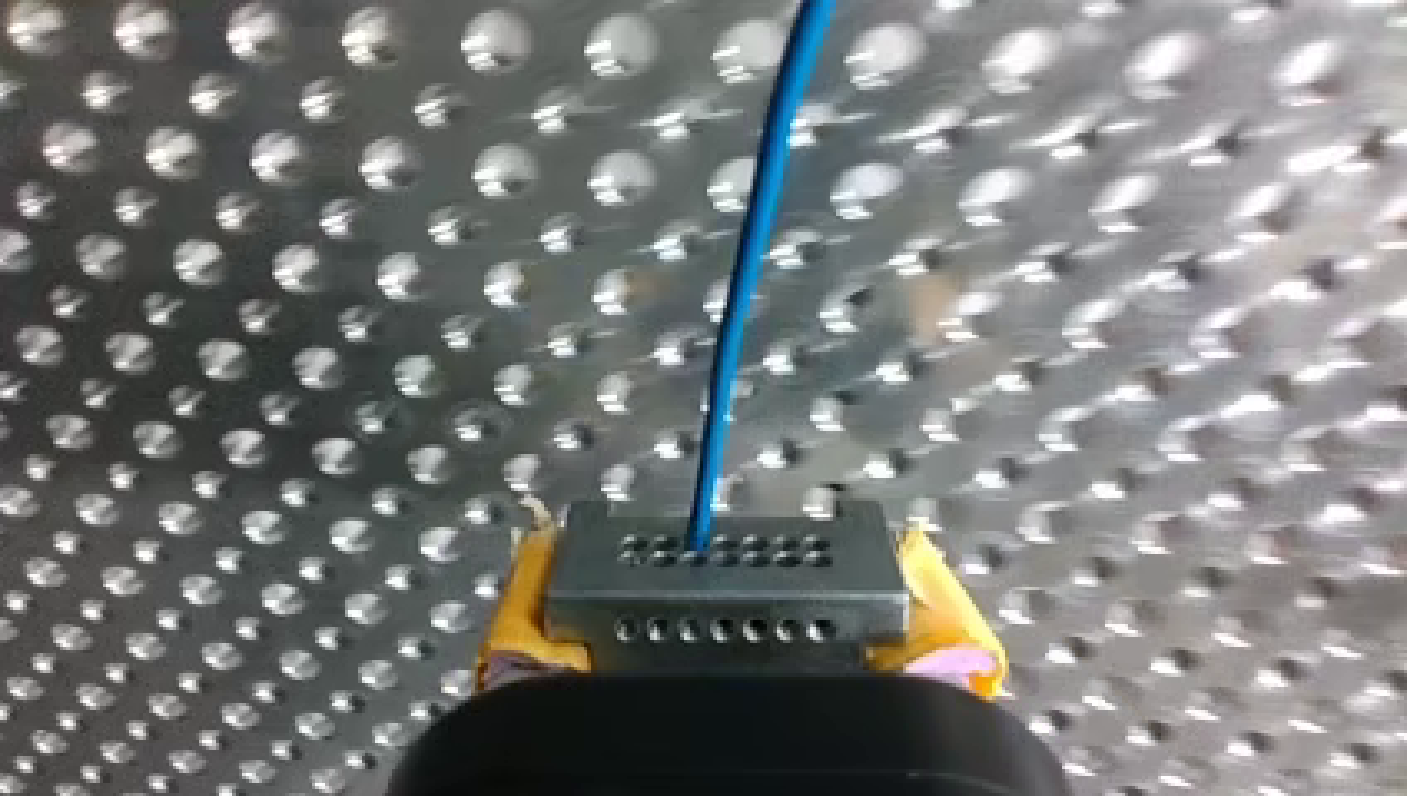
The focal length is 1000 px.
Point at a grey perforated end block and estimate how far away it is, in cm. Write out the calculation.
Pixel: (768, 605)
Edges: (549, 585), (904, 585)
Size in pixels = 904 - 549 = 355 px
Real size ≈ 4.0 cm
Depth = focal length · real size / size in pixels = 1000 · 4.0 / 355 = 11.3 cm
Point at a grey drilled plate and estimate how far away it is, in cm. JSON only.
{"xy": [370, 217], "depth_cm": 17.5}
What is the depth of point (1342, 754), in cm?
20.2
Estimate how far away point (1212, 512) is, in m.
0.178
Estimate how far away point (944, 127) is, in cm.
15.1
